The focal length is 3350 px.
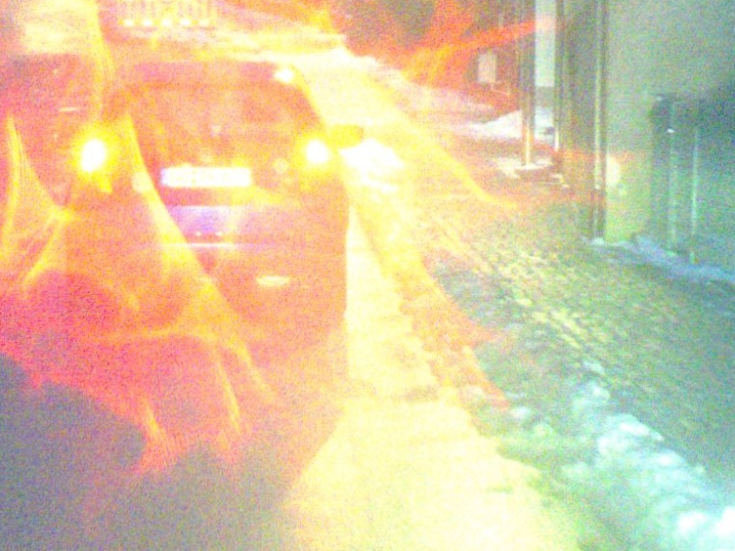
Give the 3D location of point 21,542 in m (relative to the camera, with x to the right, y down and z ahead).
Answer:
(-1.12, 0.86, 10.84)

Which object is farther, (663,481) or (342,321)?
(342,321)

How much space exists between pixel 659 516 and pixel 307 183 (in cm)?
786

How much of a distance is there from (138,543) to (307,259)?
26.5 feet

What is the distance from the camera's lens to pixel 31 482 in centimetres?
1212

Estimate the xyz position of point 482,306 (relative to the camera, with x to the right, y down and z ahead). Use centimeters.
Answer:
(67, 18, 1957)

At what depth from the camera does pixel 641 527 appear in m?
11.0

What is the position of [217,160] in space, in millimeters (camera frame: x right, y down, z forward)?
(-845, -644, 18836)

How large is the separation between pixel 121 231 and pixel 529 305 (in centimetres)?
233

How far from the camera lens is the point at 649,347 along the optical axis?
652 inches

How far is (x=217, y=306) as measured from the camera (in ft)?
62.0

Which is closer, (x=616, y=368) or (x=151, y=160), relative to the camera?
(x=616, y=368)

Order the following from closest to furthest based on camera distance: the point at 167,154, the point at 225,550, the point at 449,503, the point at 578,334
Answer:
1. the point at 225,550
2. the point at 449,503
3. the point at 578,334
4. the point at 167,154

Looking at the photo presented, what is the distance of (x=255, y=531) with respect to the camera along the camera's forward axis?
11.0 m

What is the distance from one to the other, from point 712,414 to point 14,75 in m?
6.27

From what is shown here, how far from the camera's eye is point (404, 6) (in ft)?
202

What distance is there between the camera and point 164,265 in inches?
744

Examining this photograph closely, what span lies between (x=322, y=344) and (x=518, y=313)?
3.62 ft

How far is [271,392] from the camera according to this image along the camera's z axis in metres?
15.5

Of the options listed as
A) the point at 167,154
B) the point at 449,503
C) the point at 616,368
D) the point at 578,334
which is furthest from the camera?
the point at 167,154

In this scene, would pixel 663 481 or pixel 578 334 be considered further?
pixel 578 334

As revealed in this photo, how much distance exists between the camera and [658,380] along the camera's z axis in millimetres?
14723

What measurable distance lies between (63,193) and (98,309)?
0.68 m
